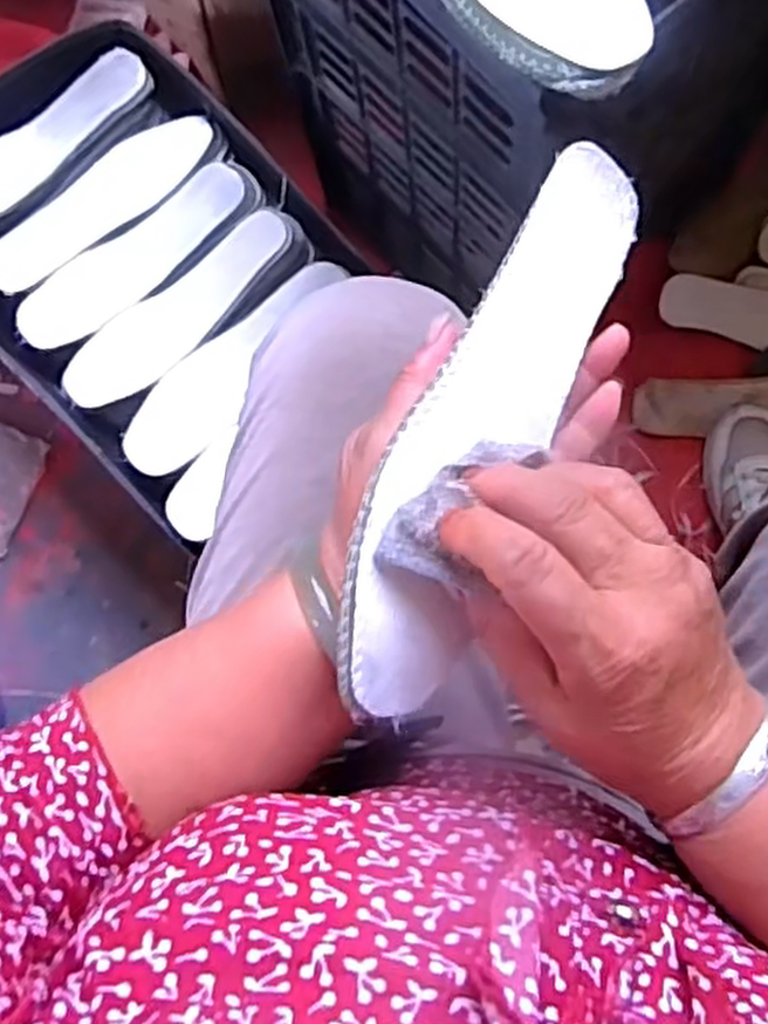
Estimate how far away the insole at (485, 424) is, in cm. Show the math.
Opposite edges: (595, 146), (353, 717)
True span ≈ 23.3 cm
Apparent span = √((595 − 353)² + (717 − 146)²) = 620 px
Focal length ≈ 880 px
Distance from the camera = focal length × true span / apparent span = 880 × 23.3 / 620 = 33.1 cm
